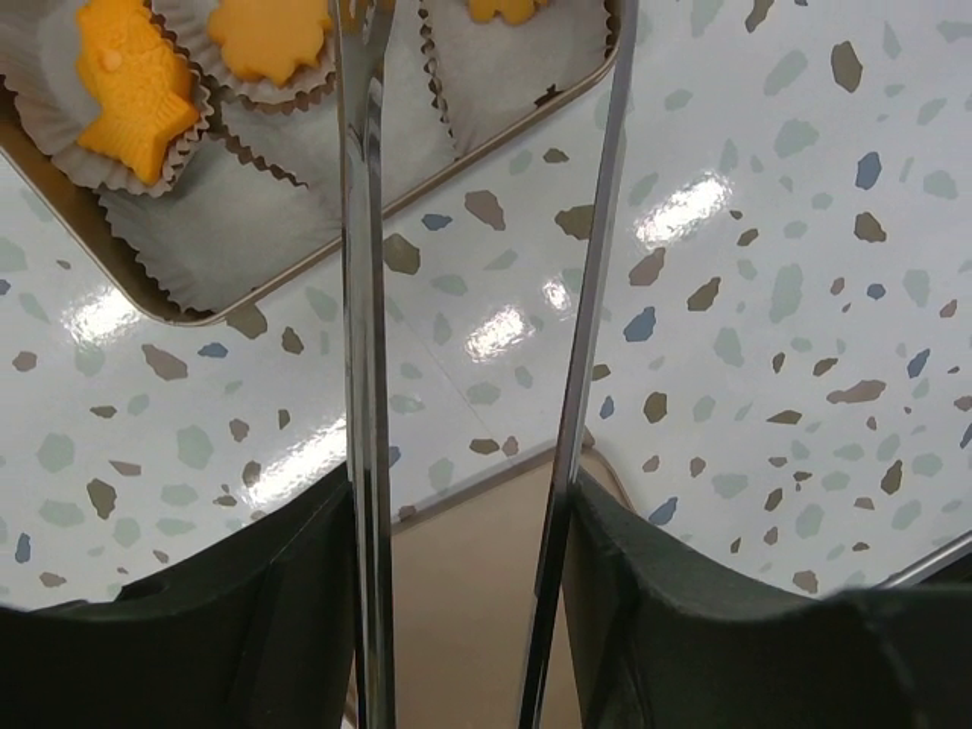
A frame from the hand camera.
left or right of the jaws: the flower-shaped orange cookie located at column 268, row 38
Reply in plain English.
Going by the photo, left.
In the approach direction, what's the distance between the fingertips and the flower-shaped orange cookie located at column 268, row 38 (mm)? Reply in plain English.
Approximately 138 millimeters.
